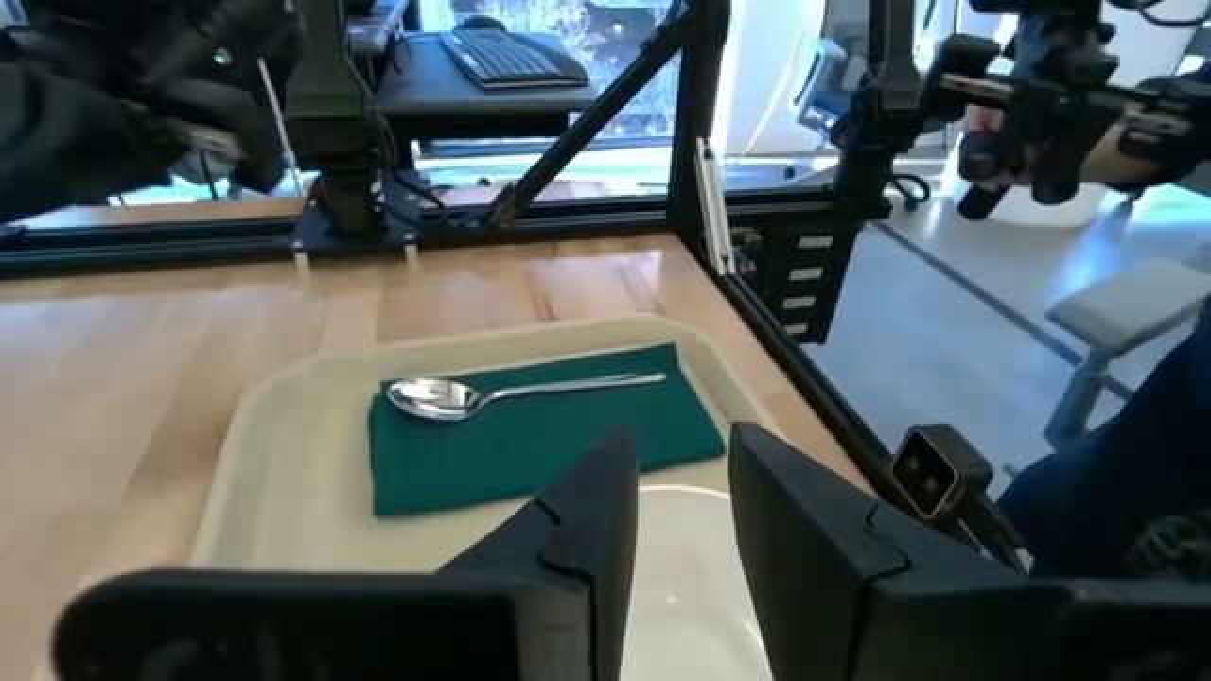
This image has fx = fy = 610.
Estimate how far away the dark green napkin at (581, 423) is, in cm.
42.0
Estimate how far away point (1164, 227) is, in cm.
277.1
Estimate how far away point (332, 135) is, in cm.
56.0
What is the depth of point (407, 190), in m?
0.71
